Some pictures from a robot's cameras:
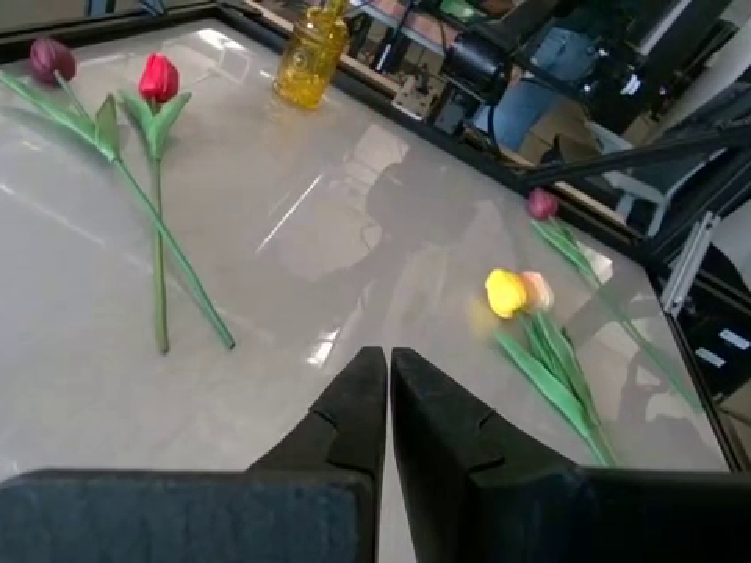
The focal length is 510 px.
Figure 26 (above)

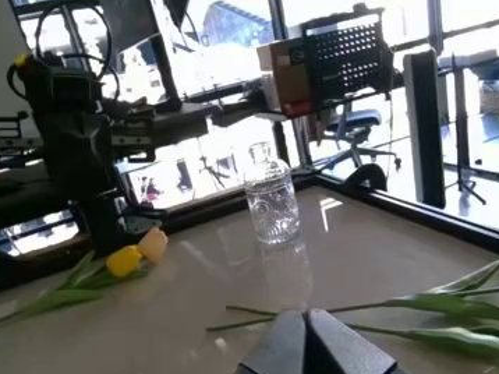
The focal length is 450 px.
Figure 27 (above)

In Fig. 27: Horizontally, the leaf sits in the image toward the right.
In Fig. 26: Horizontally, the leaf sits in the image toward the left.
